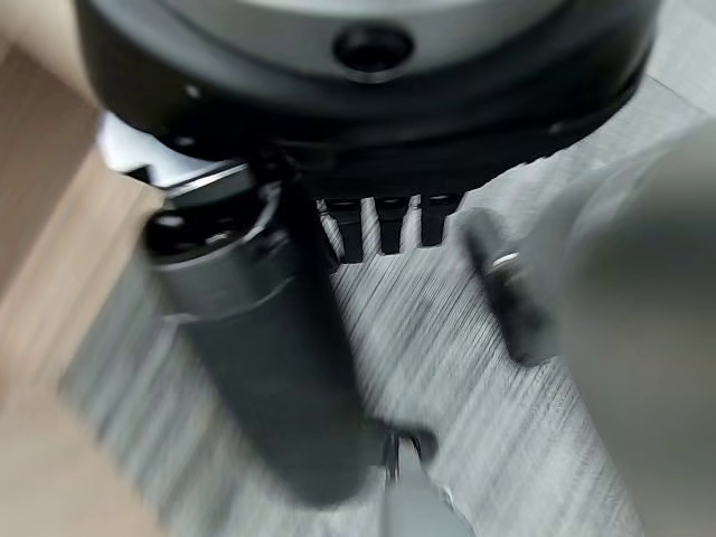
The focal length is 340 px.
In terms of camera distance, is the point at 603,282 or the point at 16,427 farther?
the point at 16,427

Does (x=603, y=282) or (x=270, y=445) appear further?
(x=603, y=282)

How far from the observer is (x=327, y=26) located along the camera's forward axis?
0.041 metres

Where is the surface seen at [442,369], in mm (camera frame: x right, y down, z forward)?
(127, 133, 496)

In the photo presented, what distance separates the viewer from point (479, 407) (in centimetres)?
48.7

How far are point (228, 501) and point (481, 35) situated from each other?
0.620 metres

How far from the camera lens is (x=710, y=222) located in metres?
0.112

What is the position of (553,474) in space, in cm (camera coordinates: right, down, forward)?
(27.4, 27.3, 47.1)

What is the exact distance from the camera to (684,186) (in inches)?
4.99

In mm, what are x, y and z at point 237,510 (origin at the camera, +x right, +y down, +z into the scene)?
(-174, 342, 501)

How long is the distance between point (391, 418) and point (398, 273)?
0.703ft

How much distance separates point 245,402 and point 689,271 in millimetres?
144

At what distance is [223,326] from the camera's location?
0.203 feet

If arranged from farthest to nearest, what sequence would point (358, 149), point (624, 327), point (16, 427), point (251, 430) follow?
point (16, 427) > point (624, 327) > point (251, 430) > point (358, 149)

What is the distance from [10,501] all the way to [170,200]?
513 mm

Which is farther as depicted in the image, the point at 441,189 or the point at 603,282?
the point at 603,282

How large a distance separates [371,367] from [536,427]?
24.5 centimetres

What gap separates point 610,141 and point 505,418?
17.45 inches

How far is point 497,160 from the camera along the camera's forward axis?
0.060m

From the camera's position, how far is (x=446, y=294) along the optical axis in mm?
505

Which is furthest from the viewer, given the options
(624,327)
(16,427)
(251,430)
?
(16,427)

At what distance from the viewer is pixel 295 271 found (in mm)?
61

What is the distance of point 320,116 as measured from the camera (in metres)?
0.049
